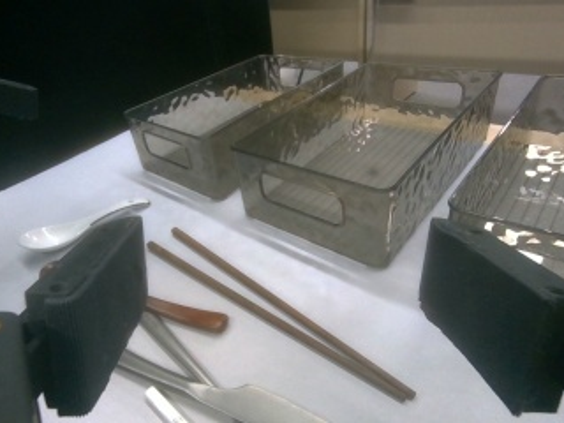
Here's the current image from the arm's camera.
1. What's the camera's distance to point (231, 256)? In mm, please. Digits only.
339
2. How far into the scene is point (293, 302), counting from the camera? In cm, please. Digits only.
29.2
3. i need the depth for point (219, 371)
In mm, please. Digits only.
249
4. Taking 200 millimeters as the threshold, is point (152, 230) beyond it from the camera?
yep
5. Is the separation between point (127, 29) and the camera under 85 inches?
yep
